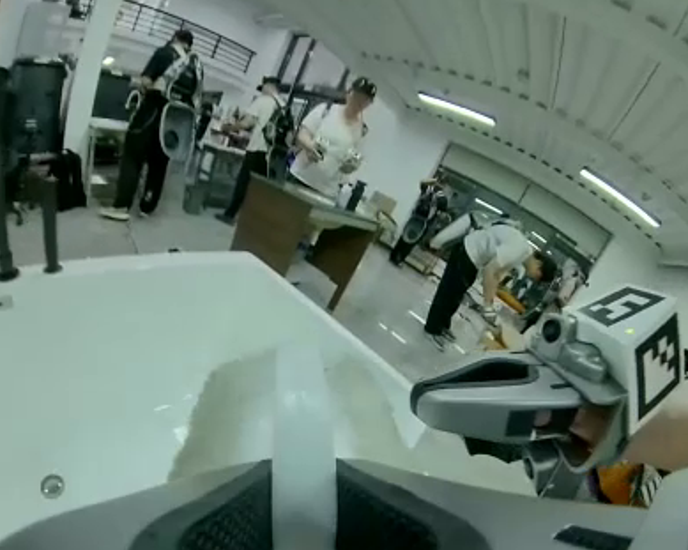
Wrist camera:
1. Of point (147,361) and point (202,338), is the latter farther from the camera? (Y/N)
Y
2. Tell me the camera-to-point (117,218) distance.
1821 mm
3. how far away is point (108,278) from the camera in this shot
458 mm
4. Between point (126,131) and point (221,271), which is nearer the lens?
point (221,271)
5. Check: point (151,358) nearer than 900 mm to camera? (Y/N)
Y
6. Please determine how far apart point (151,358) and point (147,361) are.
14 mm
